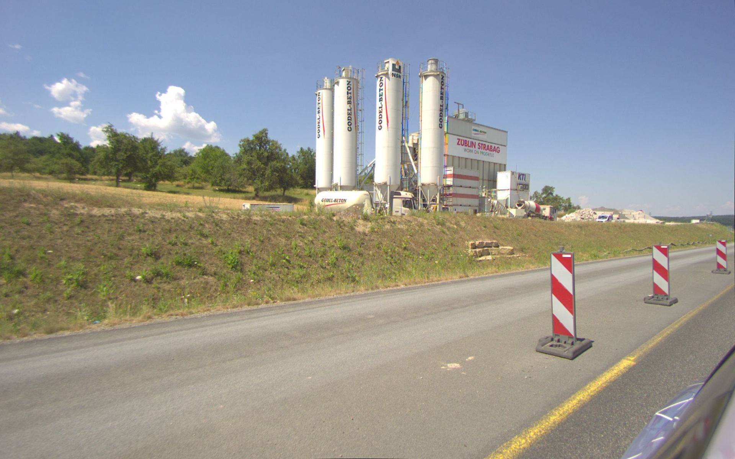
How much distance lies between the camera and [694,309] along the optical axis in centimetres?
716

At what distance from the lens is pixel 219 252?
11.0 m

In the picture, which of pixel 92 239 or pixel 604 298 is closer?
pixel 604 298

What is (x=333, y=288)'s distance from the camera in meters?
9.62

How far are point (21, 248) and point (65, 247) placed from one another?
758 mm

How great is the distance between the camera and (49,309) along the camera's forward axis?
7.47 m

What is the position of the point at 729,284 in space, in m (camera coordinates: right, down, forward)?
(10.13, 1.57, 10.50)

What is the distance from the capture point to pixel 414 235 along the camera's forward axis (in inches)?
689

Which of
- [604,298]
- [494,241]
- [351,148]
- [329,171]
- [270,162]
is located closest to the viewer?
[604,298]

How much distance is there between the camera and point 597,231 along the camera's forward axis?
33.6m

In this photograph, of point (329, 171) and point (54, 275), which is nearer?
point (54, 275)

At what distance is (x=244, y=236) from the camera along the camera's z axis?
12230 millimetres

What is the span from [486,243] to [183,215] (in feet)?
50.0

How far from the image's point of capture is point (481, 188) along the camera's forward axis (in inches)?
2468

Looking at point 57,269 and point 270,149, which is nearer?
point 57,269

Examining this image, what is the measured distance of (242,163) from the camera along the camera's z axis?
2598 inches

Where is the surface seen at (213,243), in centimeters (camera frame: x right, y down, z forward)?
(-444, 54, 1129)

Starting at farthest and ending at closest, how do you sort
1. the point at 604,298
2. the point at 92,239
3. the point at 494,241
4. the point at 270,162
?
the point at 270,162
the point at 494,241
the point at 92,239
the point at 604,298

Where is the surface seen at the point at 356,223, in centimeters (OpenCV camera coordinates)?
(-28, -4, 1604)

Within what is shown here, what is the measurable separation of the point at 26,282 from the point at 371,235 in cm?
1092

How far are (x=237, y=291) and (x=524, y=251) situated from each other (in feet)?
56.5

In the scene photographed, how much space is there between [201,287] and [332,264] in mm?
4577

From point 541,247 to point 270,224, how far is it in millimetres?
17461
